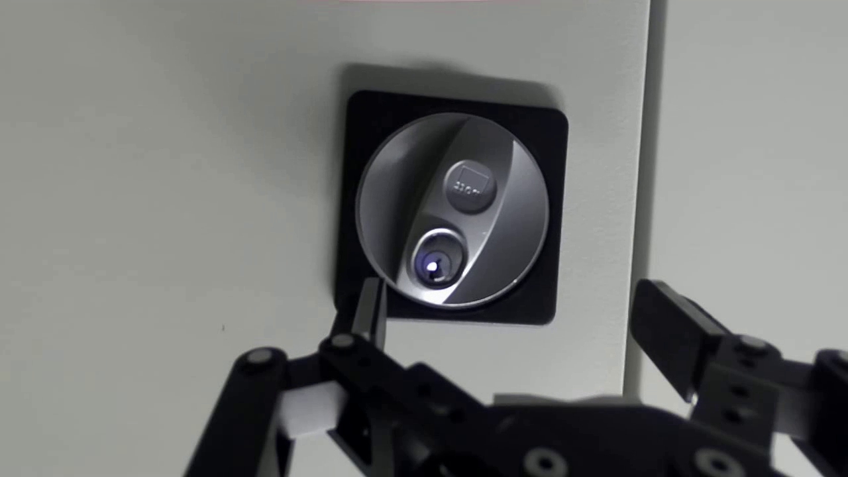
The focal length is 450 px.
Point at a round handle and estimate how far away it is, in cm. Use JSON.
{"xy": [452, 211], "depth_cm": 16.3}
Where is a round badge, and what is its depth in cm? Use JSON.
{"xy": [470, 186], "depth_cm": 16.5}
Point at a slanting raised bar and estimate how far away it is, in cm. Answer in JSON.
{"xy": [490, 149], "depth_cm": 16.9}
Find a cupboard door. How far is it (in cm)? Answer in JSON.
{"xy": [165, 199], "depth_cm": 16.8}
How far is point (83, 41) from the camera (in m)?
0.16
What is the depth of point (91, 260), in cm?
16.6
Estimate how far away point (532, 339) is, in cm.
18.3
